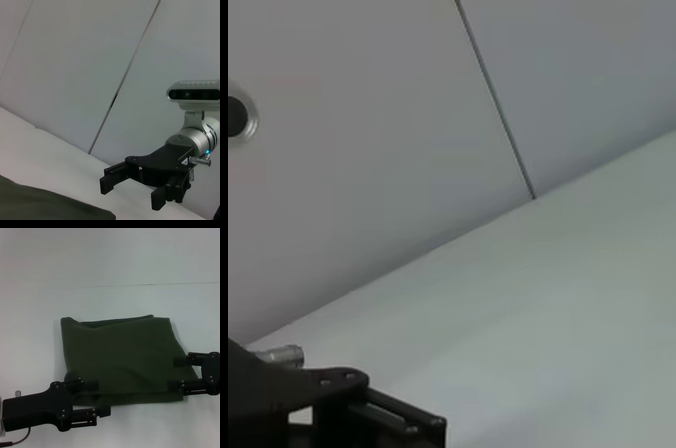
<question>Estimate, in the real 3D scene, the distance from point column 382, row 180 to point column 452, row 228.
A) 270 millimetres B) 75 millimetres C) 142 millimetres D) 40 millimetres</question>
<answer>B)</answer>
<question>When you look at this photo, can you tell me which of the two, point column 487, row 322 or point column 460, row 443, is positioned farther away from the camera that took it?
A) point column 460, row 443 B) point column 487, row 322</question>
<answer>B)</answer>
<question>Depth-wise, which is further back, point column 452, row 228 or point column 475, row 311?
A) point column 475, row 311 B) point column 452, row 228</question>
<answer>B)</answer>
